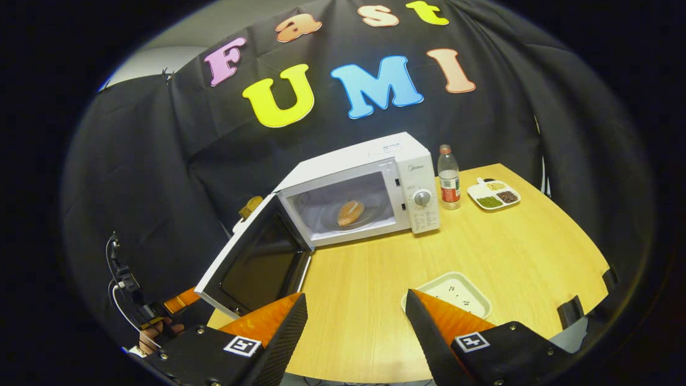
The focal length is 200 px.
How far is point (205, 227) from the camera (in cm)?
78.2
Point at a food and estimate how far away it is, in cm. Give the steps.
Pixel: (349, 212)
Edges: (338, 224), (360, 202)
Apparent span = √((360 − 338)² + (224 − 202)²) = 31 px
True span ≈ 10.3 cm
Depth = focal length × true span / apparent span = 200 × 10.3 / 31 = 66.5 cm
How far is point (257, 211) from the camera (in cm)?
42.0
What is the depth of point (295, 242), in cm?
54.3
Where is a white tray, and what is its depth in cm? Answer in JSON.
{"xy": [448, 291], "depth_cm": 34.9}
